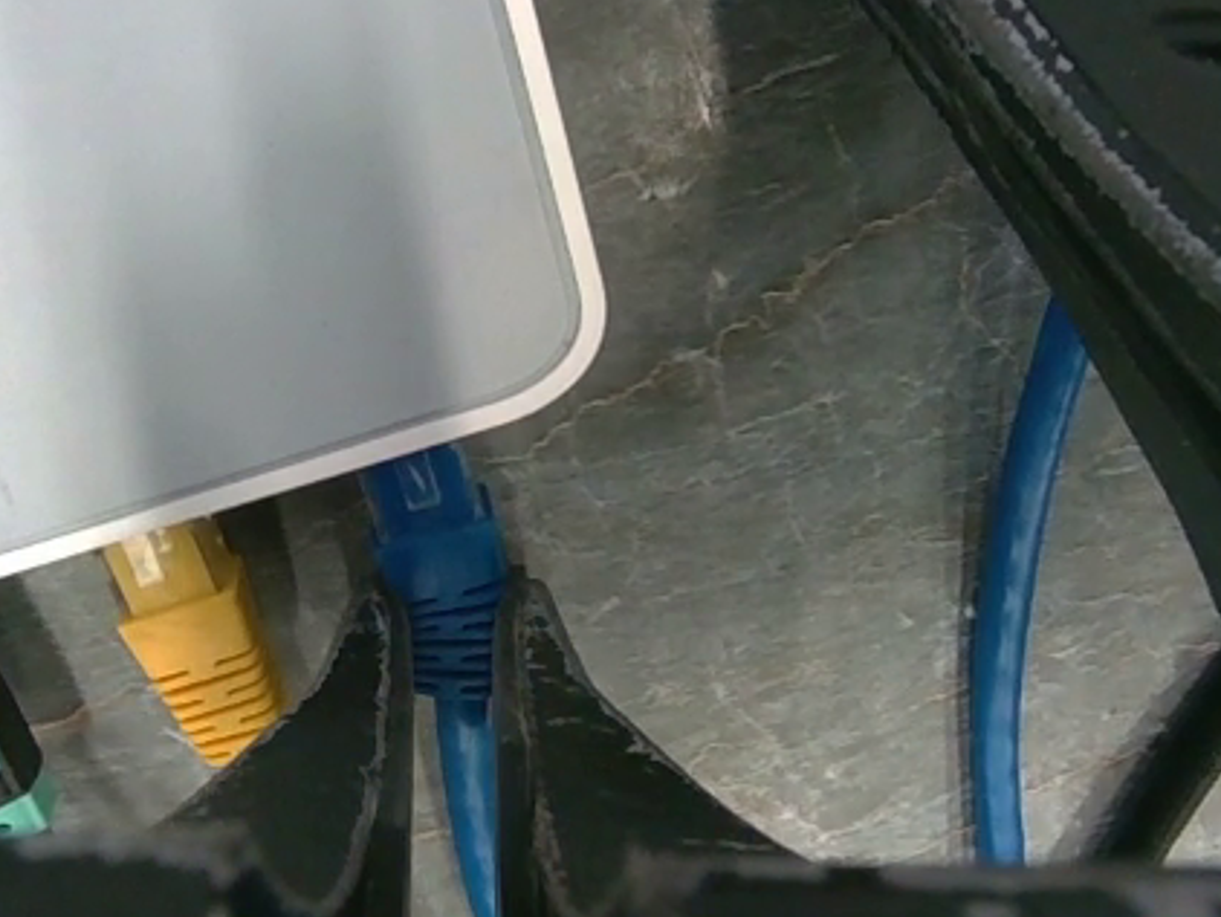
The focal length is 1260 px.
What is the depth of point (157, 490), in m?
0.121
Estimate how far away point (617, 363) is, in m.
0.143
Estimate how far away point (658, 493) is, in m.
0.150
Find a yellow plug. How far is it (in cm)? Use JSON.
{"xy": [192, 632], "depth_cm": 13.3}
